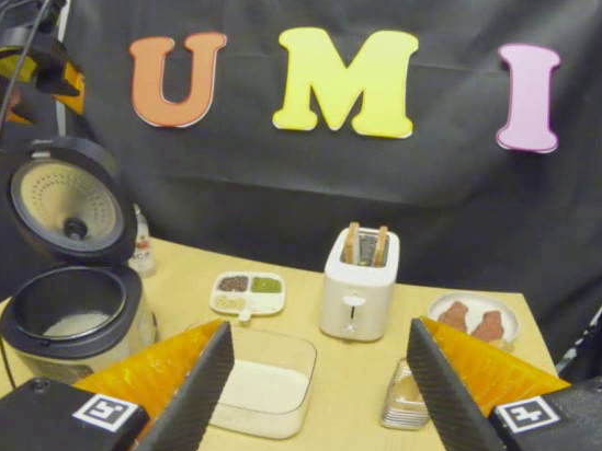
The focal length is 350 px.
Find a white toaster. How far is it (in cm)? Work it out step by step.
Pixel: (358, 281)
Opposite edges: (325, 276), (393, 289)
Apparent size = √((393 - 325)² + (289 - 276)²) = 69 px
Actual size ≈ 11.6 cm
Depth = focal length × actual size / apparent size = 350 × 11.6 / 69 = 58.8 cm
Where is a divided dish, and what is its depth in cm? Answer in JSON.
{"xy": [248, 292], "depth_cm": 72.7}
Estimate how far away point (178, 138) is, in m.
0.924
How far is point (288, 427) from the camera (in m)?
0.382
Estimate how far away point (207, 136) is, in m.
0.916
